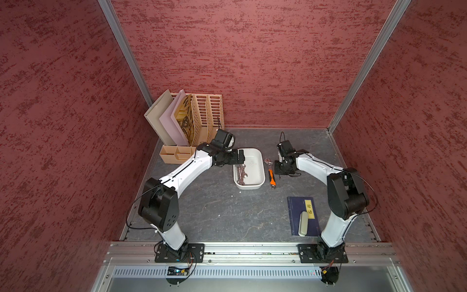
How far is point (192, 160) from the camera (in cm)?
56.1
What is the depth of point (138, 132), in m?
0.98
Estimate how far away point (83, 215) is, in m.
0.64
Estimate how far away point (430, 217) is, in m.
0.62
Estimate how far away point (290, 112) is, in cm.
116.9
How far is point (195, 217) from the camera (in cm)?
85.5
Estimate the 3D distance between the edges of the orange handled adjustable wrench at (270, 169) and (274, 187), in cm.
10.7
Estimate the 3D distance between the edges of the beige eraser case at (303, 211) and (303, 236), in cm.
11.1
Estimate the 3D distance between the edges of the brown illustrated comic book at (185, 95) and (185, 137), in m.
0.24
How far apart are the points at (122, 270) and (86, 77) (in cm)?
76.6
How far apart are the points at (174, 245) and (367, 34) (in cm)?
119.9
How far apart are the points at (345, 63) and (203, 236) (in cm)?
111.0
